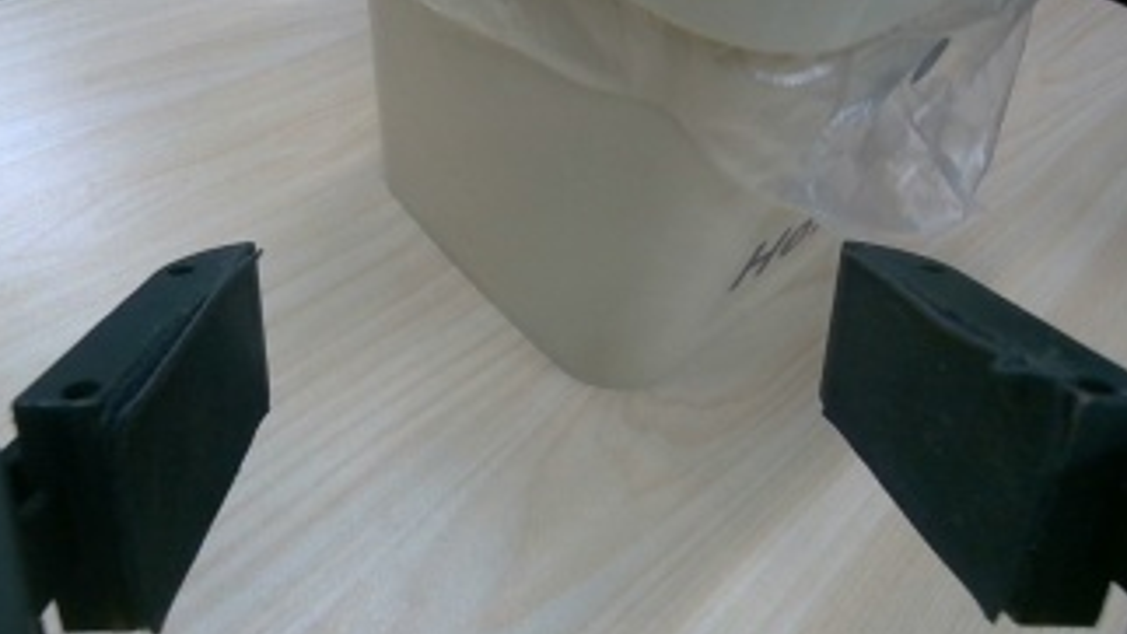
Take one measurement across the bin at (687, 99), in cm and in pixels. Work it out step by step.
True size ≈ 18.4 cm
Opposite edges: (379, 101), (1002, 101)
Size in pixels = 1002 - 379 = 623 px
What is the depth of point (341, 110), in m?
0.323
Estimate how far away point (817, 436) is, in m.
0.238
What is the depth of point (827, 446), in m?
0.236
